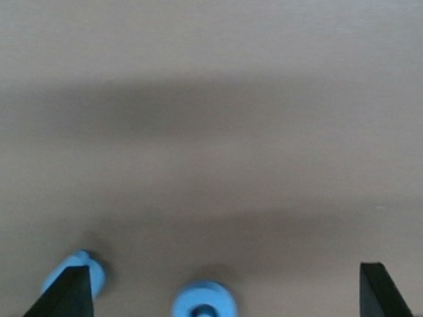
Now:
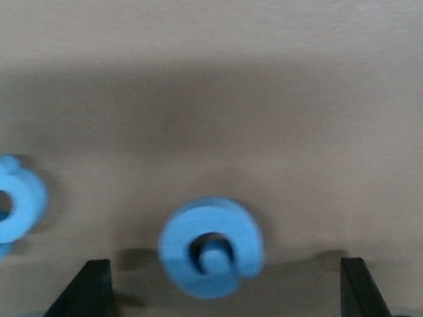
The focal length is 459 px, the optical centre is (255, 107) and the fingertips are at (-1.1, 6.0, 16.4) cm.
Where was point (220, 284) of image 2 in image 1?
out of view
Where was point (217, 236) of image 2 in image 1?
[208, 306]
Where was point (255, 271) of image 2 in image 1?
out of view
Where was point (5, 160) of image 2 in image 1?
[80, 254]
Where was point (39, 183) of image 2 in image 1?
[100, 268]
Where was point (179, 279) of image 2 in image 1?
out of view
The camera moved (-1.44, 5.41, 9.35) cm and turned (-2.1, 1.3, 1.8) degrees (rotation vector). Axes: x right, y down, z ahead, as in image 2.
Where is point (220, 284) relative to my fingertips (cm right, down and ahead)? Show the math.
Same point in image 1: out of view, so can't triangulate
Depth ≈ 14.5 cm
Right of the camera = (x - centre x) * depth / focal length = (220 - 255) * 14.5 / 459 = -1.1 cm
Down from the camera = (y - centre y) * depth / focal length = (284 - 107) * 14.5 / 459 = 5.6 cm
From the fingertips = (right, down, depth) - fingertips = (-1.1, 5.6, 14.5) - (-1.1, 6.0, 16.4) = (0.0, -0.4, -1.9) cm
If I closed now, would that point be between the fingertips? yes
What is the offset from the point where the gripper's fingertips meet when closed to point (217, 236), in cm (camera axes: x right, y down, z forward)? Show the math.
Same point in image 1: (208, 306)
Lens distortion: small
Without the rotation = (208, 306) rotated by (2.1, -1.3, -1.8) degrees = (204, 288)
Shift in y = 288 - 236 = 52 px
Pixels from centre = 288 - 107 = 181 px
Depth = (focal length * move down - pixels from centre * move ahead) / shift = (459 * 5.41 - 181 * 9.35) / 52 = (2483.19 - 1692.35) / 52 = 790.84 / 52 = 15.2 cm
Right of the camera = (x - centre x) * depth / focal length = (217 - 255) * 15.2 / 459 = -1.3 cm
Down from the camera = (y - centre y) * depth / focal length = (236 - 107) * 15.2 / 459 = 4.3 cm
From the fingertips = (right, down, depth) - fingertips = (-1.3, 4.3, 15.2) - (-1.1, 6.0, 16.4) = (-0.2, -1.7, -1.2) cm
If I closed now, would that point be between the fingertips? no
